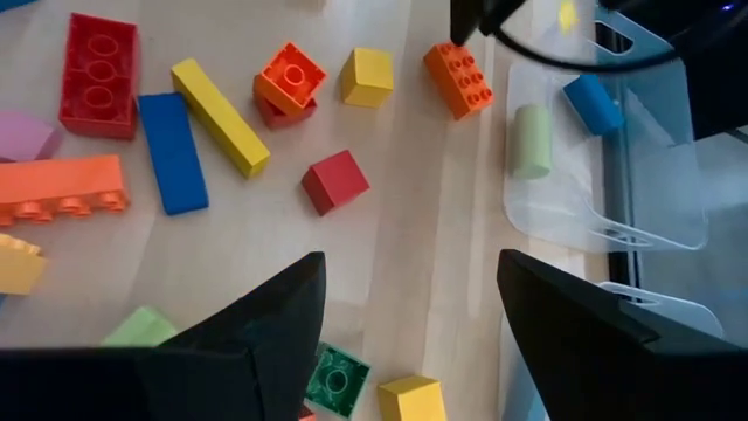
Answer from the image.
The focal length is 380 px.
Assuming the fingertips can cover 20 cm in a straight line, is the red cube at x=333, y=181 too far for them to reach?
no
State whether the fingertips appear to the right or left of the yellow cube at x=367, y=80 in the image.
right
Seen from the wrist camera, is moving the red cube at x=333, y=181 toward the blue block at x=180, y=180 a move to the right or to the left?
left
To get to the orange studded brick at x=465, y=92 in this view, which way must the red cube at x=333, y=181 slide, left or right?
right
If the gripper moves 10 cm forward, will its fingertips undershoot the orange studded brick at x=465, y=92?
yes
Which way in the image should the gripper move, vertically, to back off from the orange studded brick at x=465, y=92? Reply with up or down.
down
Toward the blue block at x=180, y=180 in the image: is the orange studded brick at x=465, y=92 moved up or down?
down
